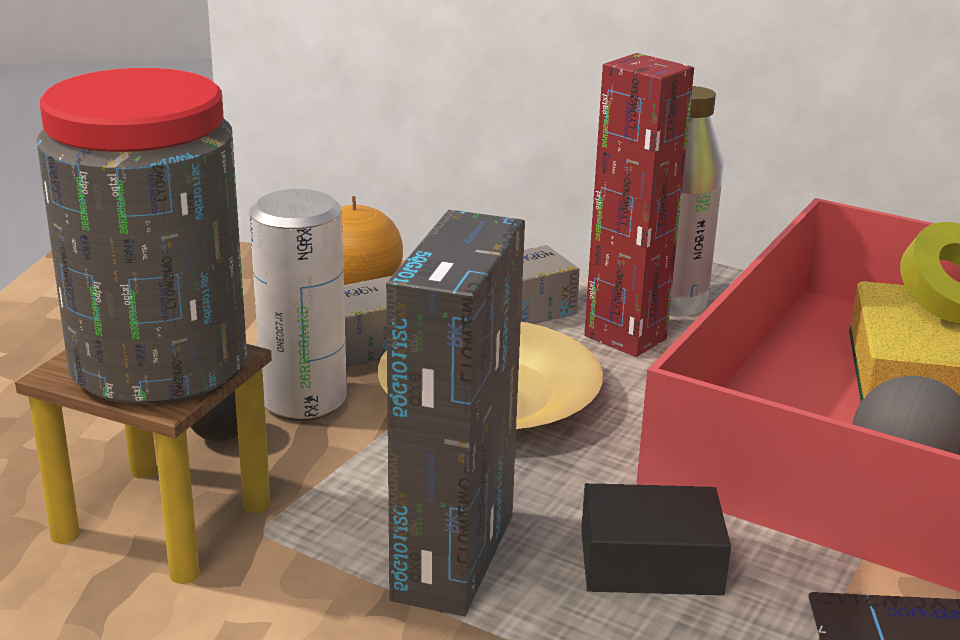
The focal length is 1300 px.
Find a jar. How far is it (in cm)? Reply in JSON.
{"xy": [144, 233], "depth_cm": 57.7}
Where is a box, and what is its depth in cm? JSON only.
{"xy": [637, 200], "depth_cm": 83.1}
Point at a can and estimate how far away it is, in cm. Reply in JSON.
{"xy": [300, 301], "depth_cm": 75.4}
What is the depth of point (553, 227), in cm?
130.4
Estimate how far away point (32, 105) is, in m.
3.648
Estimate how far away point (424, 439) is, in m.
0.597
